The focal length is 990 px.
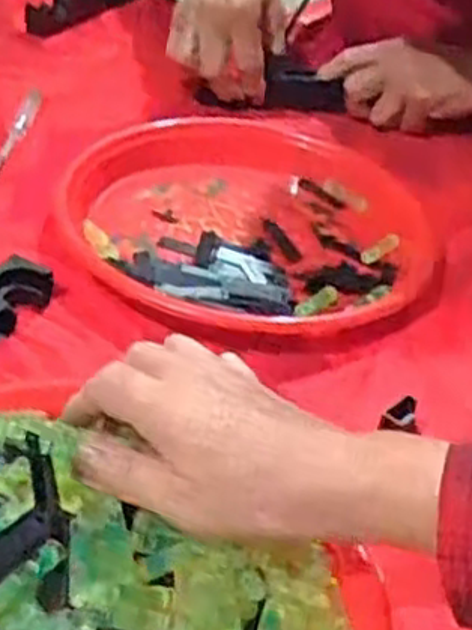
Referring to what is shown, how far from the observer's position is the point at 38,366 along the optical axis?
0.540 meters

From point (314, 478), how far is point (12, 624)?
0.444 ft

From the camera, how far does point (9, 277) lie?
1.926ft

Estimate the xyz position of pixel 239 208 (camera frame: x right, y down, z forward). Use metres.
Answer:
(0.002, -0.077, 0.711)

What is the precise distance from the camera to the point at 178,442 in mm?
408

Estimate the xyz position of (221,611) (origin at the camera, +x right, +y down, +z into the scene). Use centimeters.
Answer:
(-0.6, 12.6, 41.8)

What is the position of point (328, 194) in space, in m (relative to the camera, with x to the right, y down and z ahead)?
(0.069, -0.090, 0.749)

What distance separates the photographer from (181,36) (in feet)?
2.592

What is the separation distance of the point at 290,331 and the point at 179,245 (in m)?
0.113

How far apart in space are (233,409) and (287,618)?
91 millimetres

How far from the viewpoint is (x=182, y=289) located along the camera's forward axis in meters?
0.610

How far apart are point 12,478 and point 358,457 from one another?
0.160 meters

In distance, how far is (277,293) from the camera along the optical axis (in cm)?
61.4

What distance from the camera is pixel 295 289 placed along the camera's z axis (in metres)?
0.627

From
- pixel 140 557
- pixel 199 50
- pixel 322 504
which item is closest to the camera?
pixel 322 504

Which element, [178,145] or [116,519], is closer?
[116,519]

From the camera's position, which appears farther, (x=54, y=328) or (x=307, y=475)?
(x=54, y=328)

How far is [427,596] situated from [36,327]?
0.271 meters

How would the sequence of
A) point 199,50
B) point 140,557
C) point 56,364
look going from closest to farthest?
point 140,557 < point 56,364 < point 199,50

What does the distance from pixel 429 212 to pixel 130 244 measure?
220 millimetres

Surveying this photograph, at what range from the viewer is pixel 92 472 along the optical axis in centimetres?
43.1

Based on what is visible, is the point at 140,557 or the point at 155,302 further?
the point at 155,302

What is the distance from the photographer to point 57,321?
596mm
